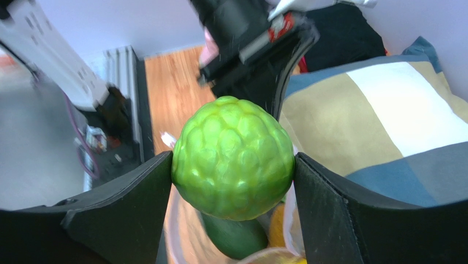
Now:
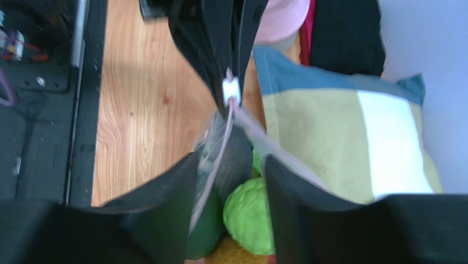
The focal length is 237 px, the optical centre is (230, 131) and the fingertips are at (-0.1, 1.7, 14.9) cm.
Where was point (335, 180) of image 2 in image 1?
[350, 147]
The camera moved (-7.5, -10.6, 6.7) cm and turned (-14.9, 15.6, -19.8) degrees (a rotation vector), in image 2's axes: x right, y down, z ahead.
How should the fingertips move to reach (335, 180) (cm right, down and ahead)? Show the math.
Match in image 1: (350, 147)
Lens distortion: small
Without the rotation = (350, 147) rotated by (14.9, -15.6, 19.8) degrees = (277, 113)
Disparity in y = 113 − 180 = -67 px
Pixels from centre = 113 − 131 = -18 px
Depth = (focal length × move down − pixels from centre × move ahead) / disparity = (237 × (-10.6) − (-18) × 6.7) / (-67) = (-2512.2 − (-120.6)) / (-67) = -2391.6 / (-67) = 35.7 cm
Right of the camera = (x − centre x) × depth / focal length = (335 − 230) × 35.7 / 237 = 15.8 cm
Down from the camera = (y − centre y) × depth / focal length = (180 − 131) × 35.7 / 237 = 7.4 cm
Offset = (right, down, depth) − fingertips = (15.8, 7.4, 35.7) − (-0.1, 1.7, 14.9) = (15.9, 5.7, 20.8) cm
Between the fingers? no
